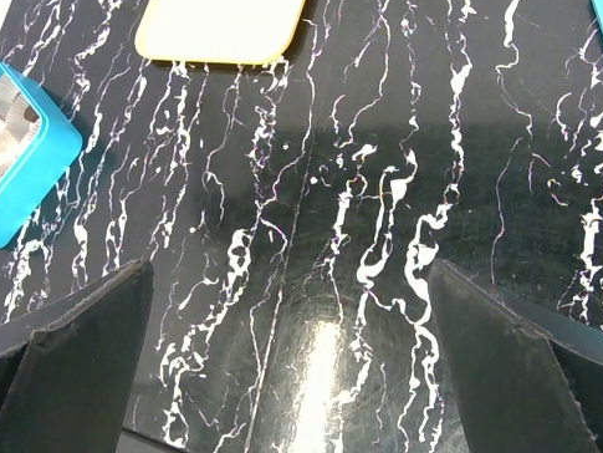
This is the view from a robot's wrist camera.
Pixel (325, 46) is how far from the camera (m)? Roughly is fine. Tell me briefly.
Pixel (325, 46) is at a depth of 0.49 metres.
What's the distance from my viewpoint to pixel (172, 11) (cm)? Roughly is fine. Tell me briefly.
Pixel (172, 11) lies at roughly 59 centimetres from the camera.
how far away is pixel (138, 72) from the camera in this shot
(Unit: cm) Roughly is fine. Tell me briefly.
Measured from the camera, pixel (138, 72) is 59 centimetres away.
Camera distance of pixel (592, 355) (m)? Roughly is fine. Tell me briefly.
The range from the camera to pixel (592, 355) is 0.08 metres.
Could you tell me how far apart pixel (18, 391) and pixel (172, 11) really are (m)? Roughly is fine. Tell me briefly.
Straight-line distance, pixel (18, 391) to pixel (172, 11): 0.60 metres.
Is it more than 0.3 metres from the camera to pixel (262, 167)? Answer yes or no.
yes
